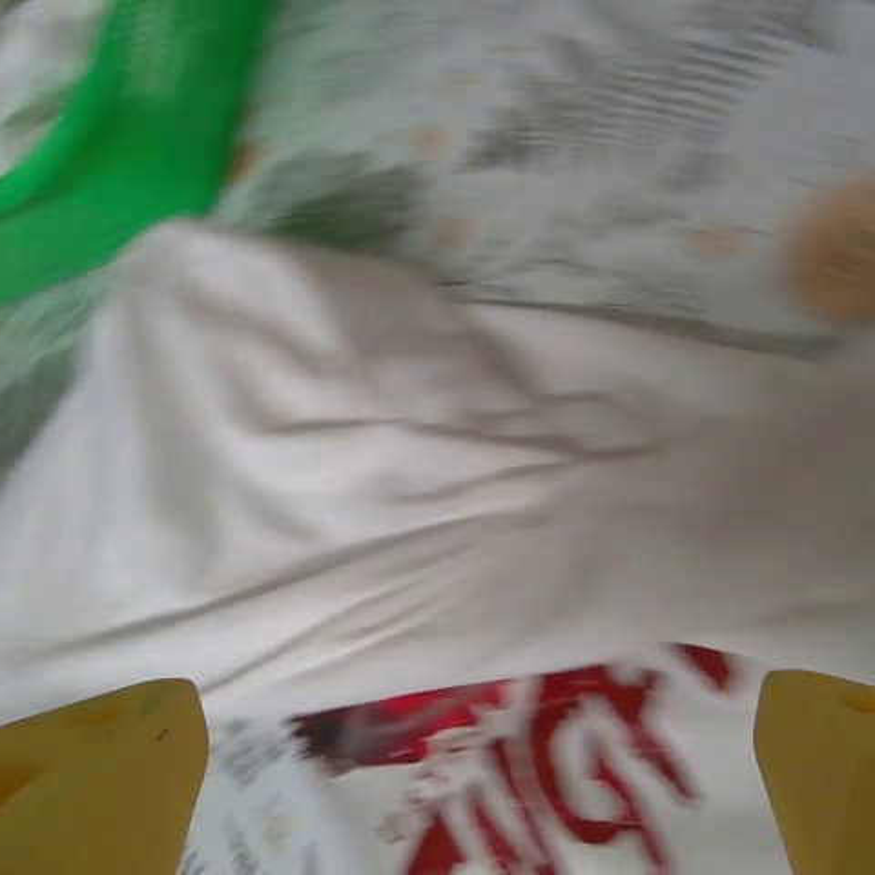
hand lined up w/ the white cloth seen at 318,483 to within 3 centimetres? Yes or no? No
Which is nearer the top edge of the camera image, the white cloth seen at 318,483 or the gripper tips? The white cloth seen at 318,483
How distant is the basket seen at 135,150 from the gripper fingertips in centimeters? 34.9
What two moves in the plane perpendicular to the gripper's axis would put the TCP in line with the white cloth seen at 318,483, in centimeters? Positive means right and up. -4.9, -3.7
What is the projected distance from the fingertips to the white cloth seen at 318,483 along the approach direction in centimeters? 12.8
